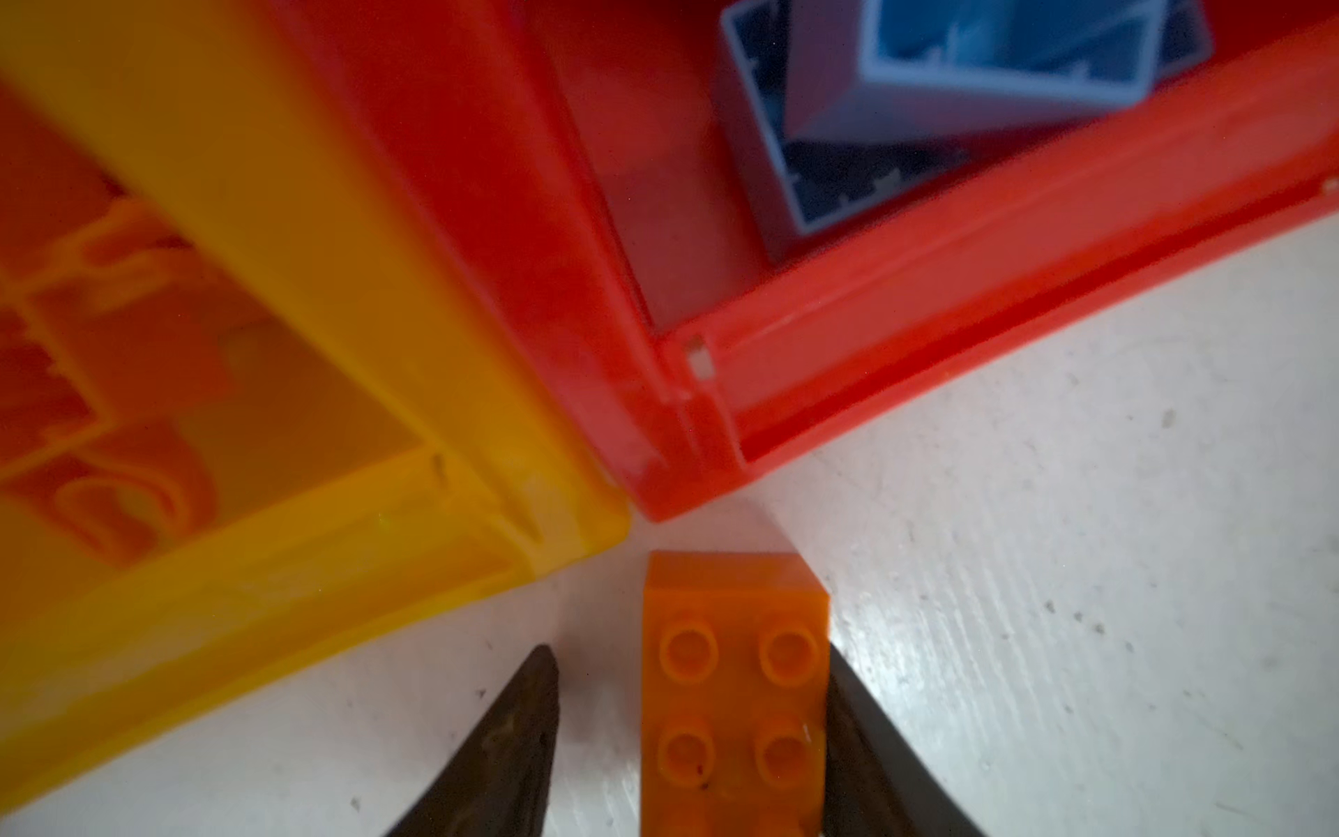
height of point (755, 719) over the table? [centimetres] 2.0 cm
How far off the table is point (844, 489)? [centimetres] 0.0 cm
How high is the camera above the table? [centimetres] 9.6 cm
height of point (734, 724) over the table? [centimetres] 2.0 cm
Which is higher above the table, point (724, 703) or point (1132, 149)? point (1132, 149)
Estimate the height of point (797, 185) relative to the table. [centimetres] 2.6 cm
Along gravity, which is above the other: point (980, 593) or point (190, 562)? point (190, 562)
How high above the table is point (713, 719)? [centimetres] 2.0 cm
